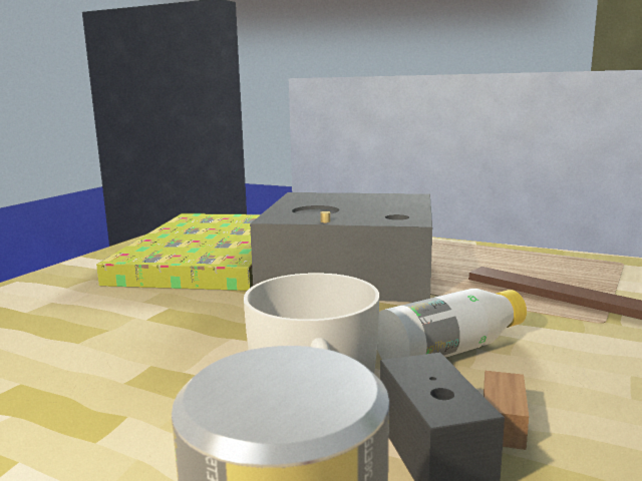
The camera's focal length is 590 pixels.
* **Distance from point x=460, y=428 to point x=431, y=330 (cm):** 13.8
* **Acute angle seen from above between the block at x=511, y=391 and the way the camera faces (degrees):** 16
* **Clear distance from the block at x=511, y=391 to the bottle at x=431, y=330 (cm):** 4.6
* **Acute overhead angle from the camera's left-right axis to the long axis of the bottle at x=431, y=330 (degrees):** 29
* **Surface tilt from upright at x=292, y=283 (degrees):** 0
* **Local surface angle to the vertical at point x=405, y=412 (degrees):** 0
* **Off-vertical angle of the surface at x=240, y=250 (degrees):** 90
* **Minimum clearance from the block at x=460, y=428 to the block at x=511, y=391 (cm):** 1.2
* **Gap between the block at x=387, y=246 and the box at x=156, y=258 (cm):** 0.7
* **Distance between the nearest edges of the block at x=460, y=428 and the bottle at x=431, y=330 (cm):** 4.5
